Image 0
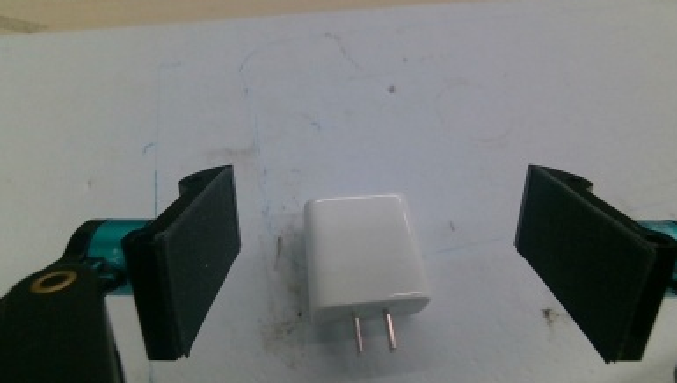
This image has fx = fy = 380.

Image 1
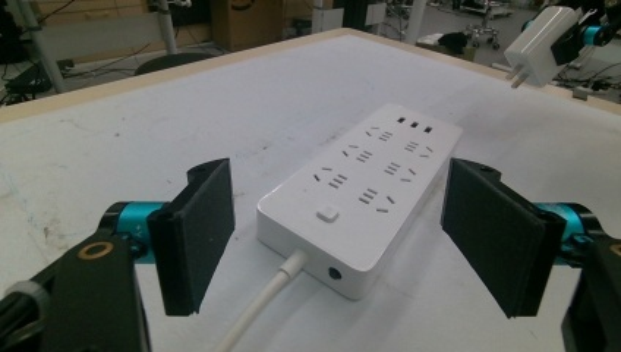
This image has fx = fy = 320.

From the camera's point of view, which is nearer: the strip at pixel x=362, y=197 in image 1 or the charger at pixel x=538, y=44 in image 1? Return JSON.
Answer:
{"result": "strip"}
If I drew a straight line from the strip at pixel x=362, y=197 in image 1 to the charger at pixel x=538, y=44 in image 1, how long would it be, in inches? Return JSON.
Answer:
{"result_in": 8.1}
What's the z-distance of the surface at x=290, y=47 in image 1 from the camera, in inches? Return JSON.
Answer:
{"result_in": 24.2}
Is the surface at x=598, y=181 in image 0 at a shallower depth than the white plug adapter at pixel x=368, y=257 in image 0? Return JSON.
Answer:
{"result": false}
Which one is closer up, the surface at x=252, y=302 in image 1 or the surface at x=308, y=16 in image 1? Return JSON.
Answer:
{"result": "surface at x=252, y=302 in image 1"}
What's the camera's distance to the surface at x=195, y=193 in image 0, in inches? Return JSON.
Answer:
{"result_in": 3.3}
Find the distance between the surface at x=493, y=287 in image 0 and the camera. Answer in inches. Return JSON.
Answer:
{"result_in": 7.0}
